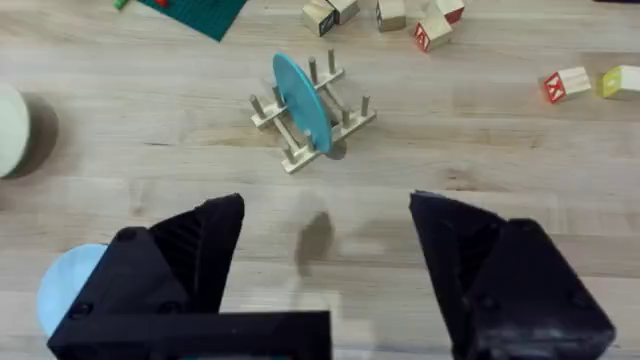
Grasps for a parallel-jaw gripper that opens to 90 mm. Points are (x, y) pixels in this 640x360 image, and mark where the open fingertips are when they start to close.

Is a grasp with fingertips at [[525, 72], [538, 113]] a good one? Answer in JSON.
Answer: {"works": false, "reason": "misses"}

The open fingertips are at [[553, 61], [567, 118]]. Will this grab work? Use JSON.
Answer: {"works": true}

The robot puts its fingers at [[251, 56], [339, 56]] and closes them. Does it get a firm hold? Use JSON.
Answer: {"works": false, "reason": "slips"}

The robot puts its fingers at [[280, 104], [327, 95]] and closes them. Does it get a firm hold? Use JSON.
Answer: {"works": true}

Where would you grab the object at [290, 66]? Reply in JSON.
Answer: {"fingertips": [[274, 150], [308, 72]]}

